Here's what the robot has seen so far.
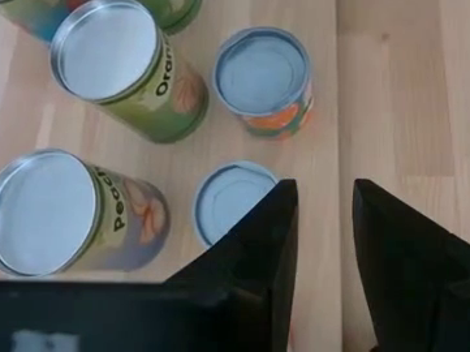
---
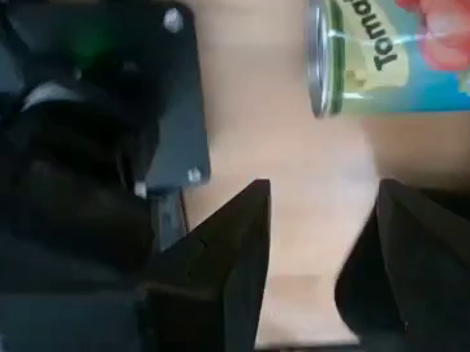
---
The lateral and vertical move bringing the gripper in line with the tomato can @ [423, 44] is 0.05 m right and 0.02 m up.
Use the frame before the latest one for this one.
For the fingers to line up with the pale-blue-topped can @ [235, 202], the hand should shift 0.04 m left.
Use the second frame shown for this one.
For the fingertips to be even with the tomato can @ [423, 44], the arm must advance 0.09 m.
